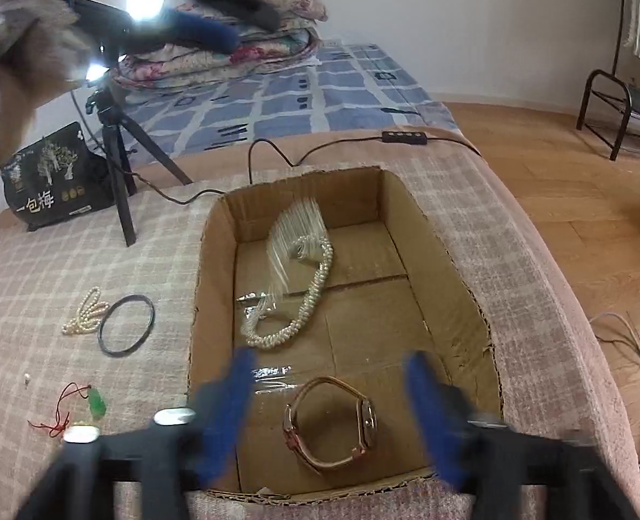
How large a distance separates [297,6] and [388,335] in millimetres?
968

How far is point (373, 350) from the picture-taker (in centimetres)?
24.2

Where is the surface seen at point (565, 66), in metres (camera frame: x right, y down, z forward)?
(1.350, -1.085, 1.227)

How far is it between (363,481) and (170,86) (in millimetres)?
1196

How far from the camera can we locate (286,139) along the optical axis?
0.517 meters

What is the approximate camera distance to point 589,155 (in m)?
1.087

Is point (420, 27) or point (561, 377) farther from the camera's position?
point (420, 27)

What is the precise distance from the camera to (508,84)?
137.7cm

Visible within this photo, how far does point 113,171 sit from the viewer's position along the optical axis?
0.354 metres

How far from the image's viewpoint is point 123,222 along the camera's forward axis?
376 mm

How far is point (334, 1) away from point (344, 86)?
2.569ft

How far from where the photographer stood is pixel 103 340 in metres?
0.274

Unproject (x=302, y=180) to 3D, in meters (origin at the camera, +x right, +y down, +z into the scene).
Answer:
(-0.017, -0.076, 0.312)

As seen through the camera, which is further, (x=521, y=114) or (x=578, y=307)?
(x=521, y=114)

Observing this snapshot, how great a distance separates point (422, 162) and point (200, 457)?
17.08 inches

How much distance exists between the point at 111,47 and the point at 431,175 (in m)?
0.377

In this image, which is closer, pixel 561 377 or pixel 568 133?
pixel 561 377

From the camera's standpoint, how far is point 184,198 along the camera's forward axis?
428 mm

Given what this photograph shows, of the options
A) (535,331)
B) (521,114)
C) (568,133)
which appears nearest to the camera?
(535,331)

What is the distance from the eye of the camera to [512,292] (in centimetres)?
25.8

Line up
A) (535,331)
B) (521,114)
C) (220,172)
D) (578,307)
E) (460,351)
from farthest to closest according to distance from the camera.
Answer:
1. (521,114)
2. (220,172)
3. (578,307)
4. (535,331)
5. (460,351)

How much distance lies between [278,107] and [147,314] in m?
0.575

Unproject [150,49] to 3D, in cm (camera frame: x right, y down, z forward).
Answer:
(-8.7, -10.8, 12.8)
